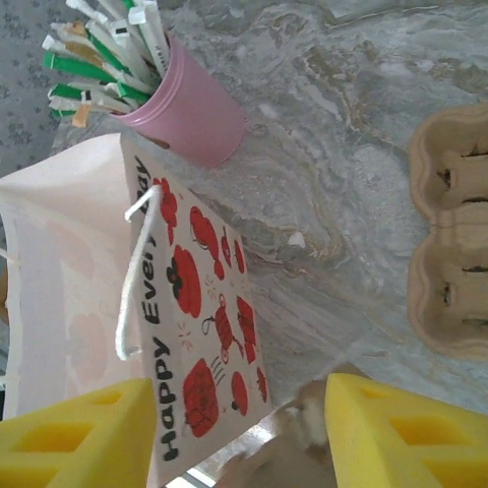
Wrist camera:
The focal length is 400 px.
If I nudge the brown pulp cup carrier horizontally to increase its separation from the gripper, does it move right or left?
Right

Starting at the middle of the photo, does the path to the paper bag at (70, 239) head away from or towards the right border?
Away from

